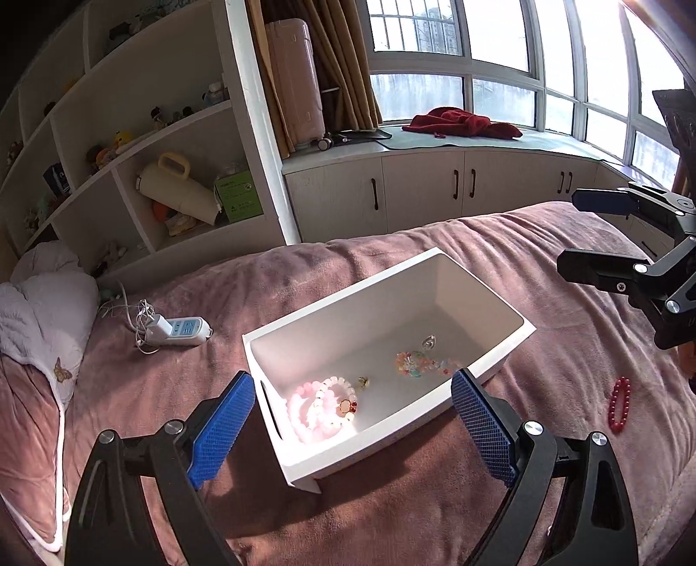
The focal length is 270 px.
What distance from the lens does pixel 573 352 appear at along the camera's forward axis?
28.7 cm

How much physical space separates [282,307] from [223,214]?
0.362 meters

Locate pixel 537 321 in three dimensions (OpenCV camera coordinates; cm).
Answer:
(28.9, 3.3, 34.2)

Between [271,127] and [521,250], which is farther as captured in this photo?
[271,127]

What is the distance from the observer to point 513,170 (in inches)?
36.89

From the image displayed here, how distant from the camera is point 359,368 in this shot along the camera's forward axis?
362mm

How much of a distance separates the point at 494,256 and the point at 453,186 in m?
0.654

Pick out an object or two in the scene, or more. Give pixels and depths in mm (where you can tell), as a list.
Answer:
- red cloth (460, 122): 1021 mm
- red bead bracelet (618, 405)
- colourful bead bracelet (417, 363)
- white box (373, 304): 352 mm

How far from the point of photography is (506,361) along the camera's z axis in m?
0.319

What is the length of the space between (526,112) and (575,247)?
1706mm

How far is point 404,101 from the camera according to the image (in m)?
1.220

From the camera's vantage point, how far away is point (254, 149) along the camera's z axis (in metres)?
0.488

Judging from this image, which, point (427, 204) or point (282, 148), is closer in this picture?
point (282, 148)

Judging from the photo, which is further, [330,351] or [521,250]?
[521,250]

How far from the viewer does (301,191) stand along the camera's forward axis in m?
0.904

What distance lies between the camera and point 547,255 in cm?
43.0

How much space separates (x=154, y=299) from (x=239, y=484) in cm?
49.6

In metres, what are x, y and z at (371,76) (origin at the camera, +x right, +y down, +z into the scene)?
(0.116, -1.244, 1.093)
